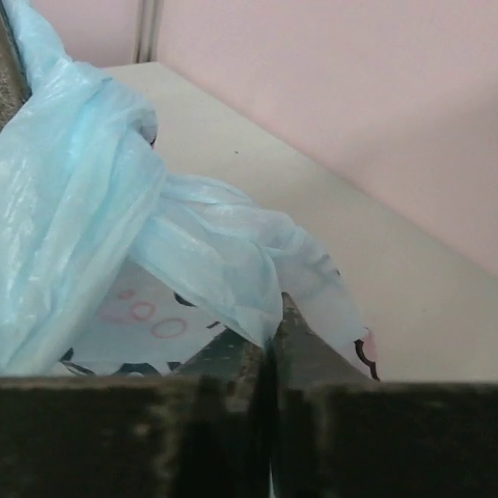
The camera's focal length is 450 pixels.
> Panning which way, left or right, would be a mistake if you want the bag at (21, 246) centred in the shot?
right
> Would shoving the bag at (21, 246) leftward bring it closer to the middle of the picture?
no
